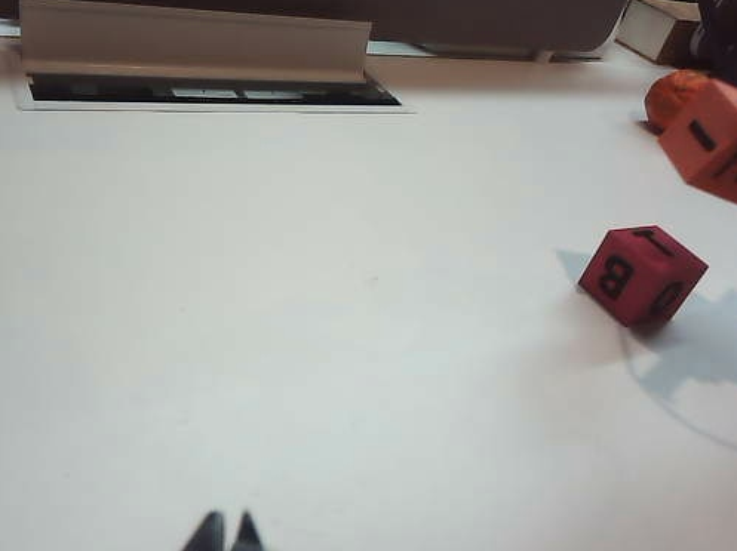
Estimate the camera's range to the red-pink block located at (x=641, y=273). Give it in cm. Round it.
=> Roughly 46 cm from the viewpoint.
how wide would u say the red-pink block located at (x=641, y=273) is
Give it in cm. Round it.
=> About 7 cm.
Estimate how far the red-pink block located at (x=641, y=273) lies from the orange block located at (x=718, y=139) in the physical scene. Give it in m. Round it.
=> Around 0.10 m.
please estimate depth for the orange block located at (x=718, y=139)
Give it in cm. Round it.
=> About 41 cm from the camera.
